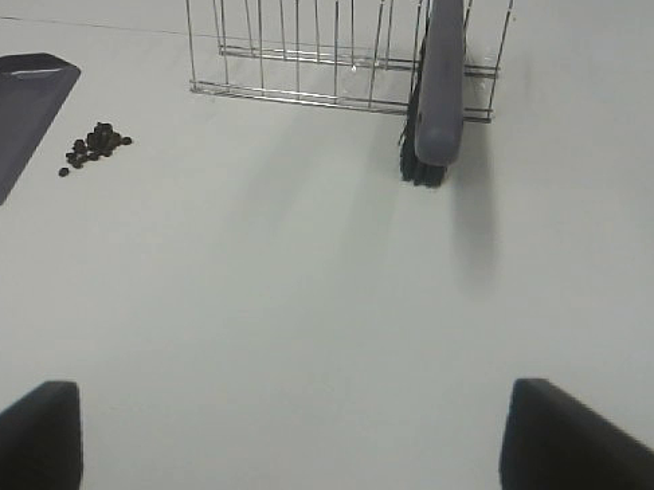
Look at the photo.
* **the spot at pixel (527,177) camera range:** 57.6 cm.
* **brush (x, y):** (442,69)
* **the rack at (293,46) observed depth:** 73.7 cm.
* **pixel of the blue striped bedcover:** Not in this picture.
